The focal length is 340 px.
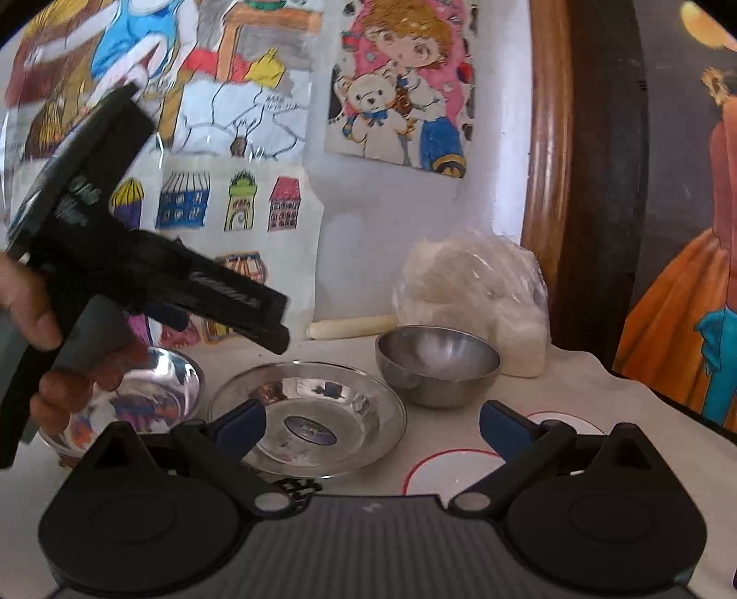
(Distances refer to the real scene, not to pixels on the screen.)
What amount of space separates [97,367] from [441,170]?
1.623ft

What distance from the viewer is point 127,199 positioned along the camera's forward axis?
0.865 feet

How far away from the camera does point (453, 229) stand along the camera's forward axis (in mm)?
531

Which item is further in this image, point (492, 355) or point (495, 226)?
point (495, 226)

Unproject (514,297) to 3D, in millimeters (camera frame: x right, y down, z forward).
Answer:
(163, -26, 367)

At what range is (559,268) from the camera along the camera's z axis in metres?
0.501

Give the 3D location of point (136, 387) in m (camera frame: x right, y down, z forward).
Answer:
(-0.219, 0.063, 0.259)

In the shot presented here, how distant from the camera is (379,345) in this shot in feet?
1.104

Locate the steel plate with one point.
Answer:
[318,410]

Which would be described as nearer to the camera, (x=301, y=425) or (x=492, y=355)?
(x=301, y=425)

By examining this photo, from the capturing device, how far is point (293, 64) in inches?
12.04

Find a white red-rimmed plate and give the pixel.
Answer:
[456,470]

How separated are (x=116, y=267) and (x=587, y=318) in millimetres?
794

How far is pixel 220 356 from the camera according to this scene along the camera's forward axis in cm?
36.0

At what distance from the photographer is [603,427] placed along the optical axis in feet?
0.935

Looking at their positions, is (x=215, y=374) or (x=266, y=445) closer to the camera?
(x=266, y=445)

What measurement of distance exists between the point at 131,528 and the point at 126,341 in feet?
0.455

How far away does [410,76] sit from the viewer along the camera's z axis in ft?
1.293

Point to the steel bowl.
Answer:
(438, 369)

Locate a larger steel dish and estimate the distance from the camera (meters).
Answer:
(152, 396), 0.254 meters

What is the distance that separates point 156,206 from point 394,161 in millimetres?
308
